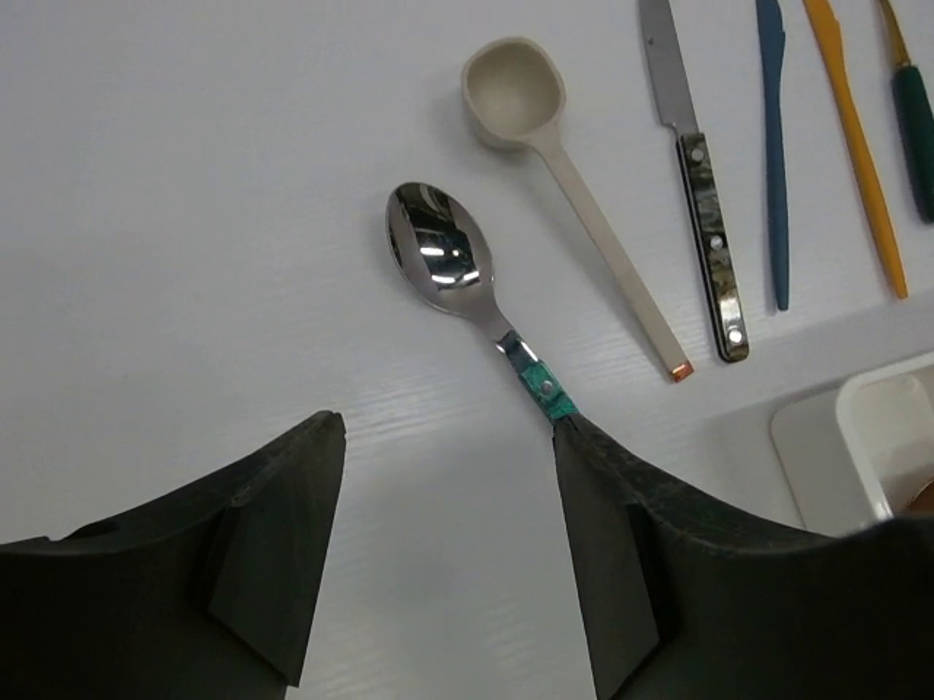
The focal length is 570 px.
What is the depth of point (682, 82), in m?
0.29
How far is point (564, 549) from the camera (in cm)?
25.6
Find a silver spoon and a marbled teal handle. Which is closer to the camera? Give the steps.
Silver spoon: at (440, 247), depth ~ 24.8 cm
Marbled teal handle: at (715, 255), depth ~ 27.4 cm
Comparison: 24.8 < 27.4
Closer to the camera: silver spoon
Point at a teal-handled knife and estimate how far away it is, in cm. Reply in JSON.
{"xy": [777, 226], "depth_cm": 28.1}
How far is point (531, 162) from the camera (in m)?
0.28
